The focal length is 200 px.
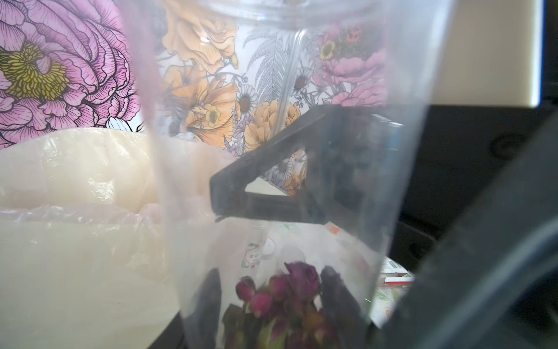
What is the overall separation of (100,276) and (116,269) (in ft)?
0.04

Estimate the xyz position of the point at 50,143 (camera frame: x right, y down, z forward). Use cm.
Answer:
(-26.4, -2.8, 23.2)

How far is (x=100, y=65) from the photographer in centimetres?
40.6

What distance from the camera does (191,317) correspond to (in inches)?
2.75

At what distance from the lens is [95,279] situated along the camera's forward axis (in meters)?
0.14

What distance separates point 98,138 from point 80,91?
212 millimetres

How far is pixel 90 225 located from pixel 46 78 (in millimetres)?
410

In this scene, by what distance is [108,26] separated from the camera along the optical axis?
392mm

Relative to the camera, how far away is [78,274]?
0.460 feet

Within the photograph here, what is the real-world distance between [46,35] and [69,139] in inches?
9.31

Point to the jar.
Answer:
(272,151)

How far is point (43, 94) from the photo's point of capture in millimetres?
364

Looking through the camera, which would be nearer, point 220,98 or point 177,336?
point 177,336

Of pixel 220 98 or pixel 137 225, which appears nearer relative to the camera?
pixel 137 225

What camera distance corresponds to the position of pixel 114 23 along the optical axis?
15.62 inches

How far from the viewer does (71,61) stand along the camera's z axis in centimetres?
37.2

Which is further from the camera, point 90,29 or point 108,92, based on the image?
point 108,92

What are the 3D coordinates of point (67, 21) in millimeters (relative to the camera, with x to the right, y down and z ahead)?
(-369, -248, 350)
